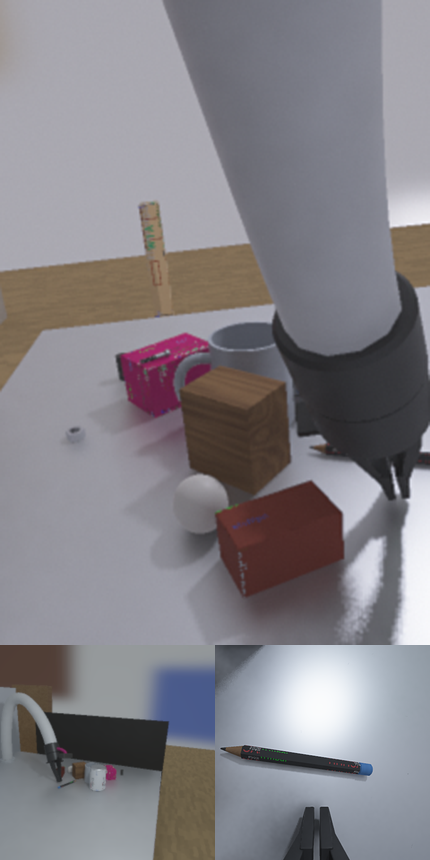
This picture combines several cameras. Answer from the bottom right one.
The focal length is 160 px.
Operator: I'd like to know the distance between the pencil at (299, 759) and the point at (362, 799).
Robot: 6.3 centimeters
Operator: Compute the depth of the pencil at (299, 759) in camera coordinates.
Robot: 11.9 centimeters
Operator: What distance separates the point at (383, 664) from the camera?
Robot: 17.4 centimeters
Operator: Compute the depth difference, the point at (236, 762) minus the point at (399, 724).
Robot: -4.3 centimeters
